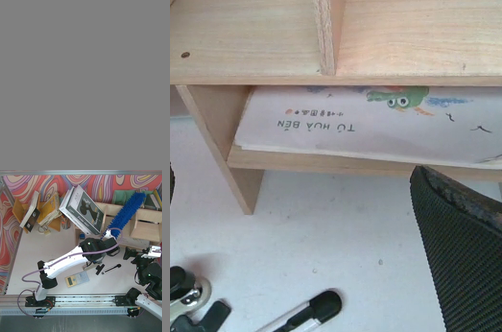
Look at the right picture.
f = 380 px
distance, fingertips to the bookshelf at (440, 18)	23.1 centimeters
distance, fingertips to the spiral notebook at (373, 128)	25.5 centimeters
